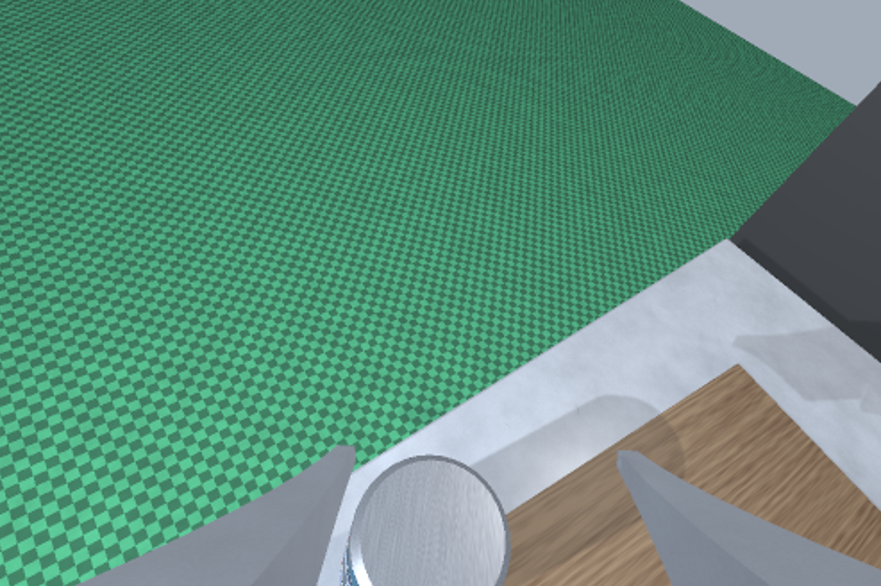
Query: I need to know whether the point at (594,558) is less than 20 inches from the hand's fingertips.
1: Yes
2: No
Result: 1
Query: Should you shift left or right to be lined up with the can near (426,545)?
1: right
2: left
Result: 2
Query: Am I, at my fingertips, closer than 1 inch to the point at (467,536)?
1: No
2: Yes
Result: 1
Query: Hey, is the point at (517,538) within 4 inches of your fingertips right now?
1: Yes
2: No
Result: 2
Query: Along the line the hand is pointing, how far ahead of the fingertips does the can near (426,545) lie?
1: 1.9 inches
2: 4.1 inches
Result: 1
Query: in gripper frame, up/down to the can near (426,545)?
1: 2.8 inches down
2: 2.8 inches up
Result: 1
